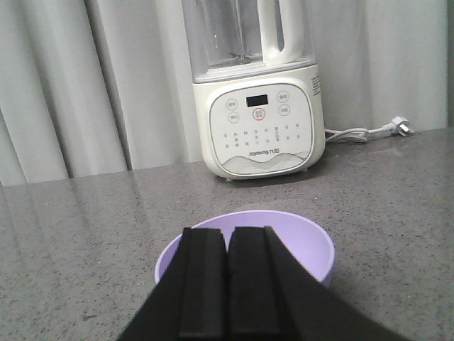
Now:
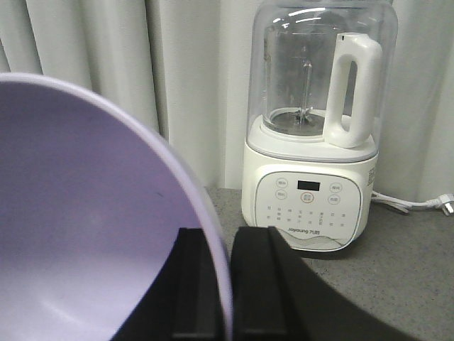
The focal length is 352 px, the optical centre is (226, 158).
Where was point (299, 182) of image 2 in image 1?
[248, 98]
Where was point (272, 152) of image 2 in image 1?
[217, 77]
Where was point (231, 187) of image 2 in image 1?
[195, 160]
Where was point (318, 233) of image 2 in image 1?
[278, 151]
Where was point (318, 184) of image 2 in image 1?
[265, 96]
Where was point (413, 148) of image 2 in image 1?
[356, 80]
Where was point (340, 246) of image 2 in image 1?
[302, 160]
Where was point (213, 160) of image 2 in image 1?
[172, 134]
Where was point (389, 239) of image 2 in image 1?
[352, 158]
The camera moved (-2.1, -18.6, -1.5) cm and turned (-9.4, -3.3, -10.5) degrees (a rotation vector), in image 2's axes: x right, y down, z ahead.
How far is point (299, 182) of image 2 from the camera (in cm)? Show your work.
In image 1: (248, 98)
Lens distortion: small
Without the rotation = (248, 98) rotated by (9.4, 3.3, 10.5) degrees = (286, 43)
Parallax in y = 43 − 182 = -139 px
Pixels from centre = 43 − 158 = -115 px
Depth = (focal length × move down − pixels from centre × move ahead) ÷ parallax = (352 × (-18.6) − (-115) × (-1.5)) ÷ (-139) = (-6547.2 − 172.5) ÷ (-139) = -6719.7 ÷ (-139) = 48.3 cm
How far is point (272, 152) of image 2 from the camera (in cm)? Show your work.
In image 1: (217, 77)
Lens distortion: small
Without the rotation = (217, 77) rotated by (9.4, 3.3, 10.5) degrees = (259, 15)
Parallax in y = 15 − 152 = -137 px
Pixels from centre = 15 − 158 = -143 px
Depth = (focal length × move down − pixels from centre × move ahead) ÷ parallax = (352 × (-18.6) − (-143) × (-1.5)) ÷ (-137) = (-6547.2 − 214.5) ÷ (-137) = -6761.7 ÷ (-137) = 49.4 cm
